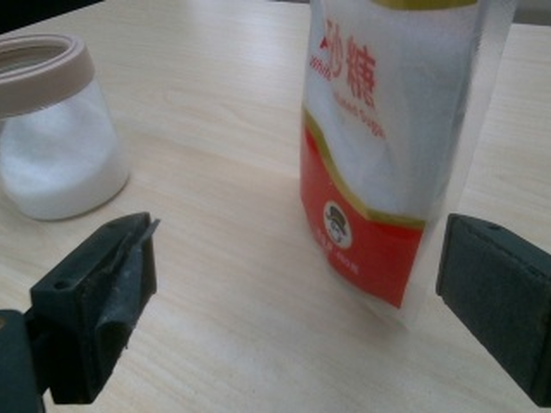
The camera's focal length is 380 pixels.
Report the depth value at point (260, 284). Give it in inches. 7.7 in
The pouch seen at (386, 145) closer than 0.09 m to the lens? no
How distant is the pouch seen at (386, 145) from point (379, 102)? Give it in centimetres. 1.5 cm
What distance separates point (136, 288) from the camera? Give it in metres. 0.080 m
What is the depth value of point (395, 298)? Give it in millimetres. 168 mm
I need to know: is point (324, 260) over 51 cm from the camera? no
